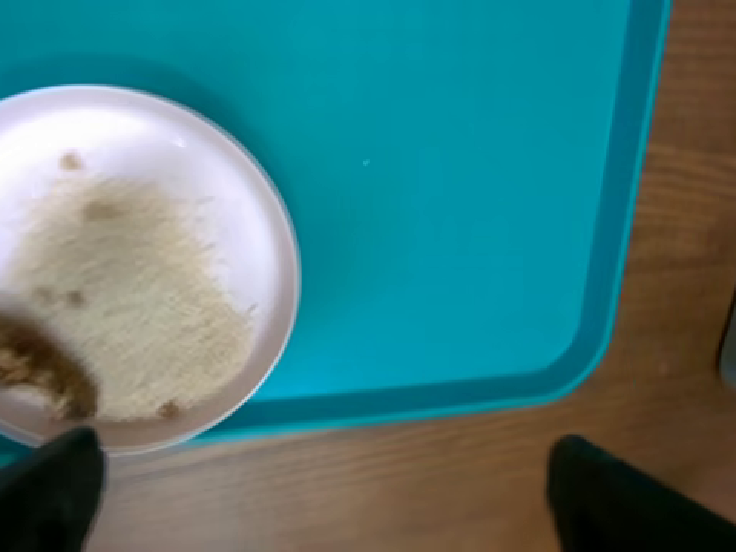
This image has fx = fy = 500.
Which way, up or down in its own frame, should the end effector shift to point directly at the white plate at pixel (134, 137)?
Shift up.
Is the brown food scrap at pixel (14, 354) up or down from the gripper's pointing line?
Shift down.
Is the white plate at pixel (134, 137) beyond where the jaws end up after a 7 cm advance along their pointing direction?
Yes.
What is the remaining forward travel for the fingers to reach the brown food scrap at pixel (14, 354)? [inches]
Roughly 4.9 in.
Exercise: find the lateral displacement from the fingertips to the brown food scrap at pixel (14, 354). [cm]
About 14.9 cm to the left, I think.
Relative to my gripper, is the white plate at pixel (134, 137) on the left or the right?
I'd say left.
